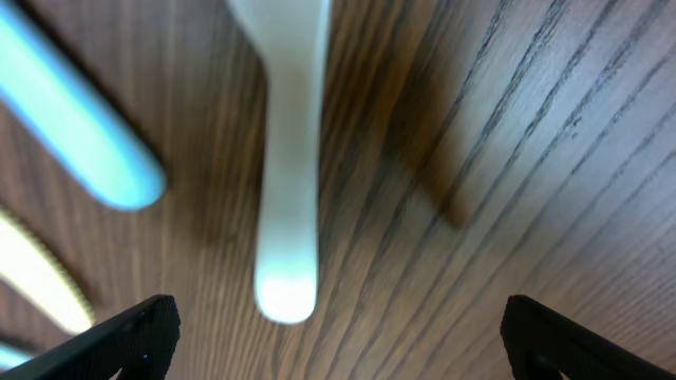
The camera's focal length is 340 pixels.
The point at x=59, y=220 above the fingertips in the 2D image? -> Yes.
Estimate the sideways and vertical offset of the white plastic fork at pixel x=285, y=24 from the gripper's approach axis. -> Shift 11 mm to the left and 73 mm up.
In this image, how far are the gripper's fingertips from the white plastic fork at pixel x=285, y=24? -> Close to 75 mm.
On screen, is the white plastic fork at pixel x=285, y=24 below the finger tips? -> No.
